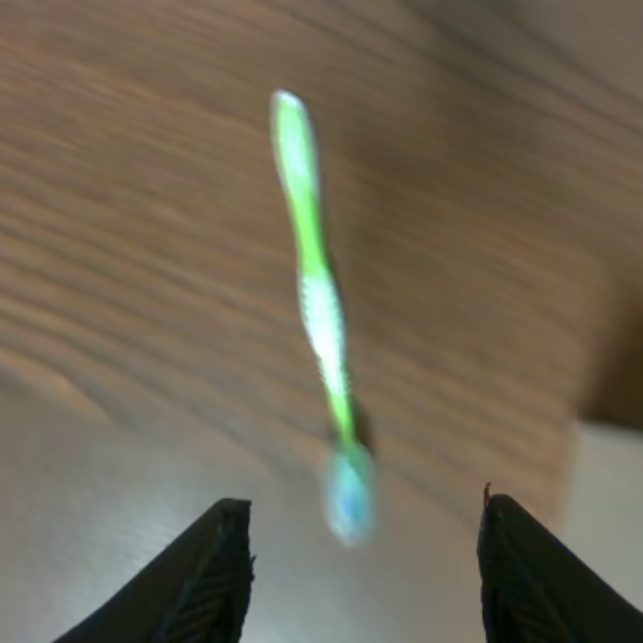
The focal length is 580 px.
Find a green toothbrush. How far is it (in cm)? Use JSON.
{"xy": [295, 143], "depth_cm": 25.3}
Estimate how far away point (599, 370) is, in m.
0.266
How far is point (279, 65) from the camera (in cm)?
26.3
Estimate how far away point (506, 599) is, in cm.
6.8
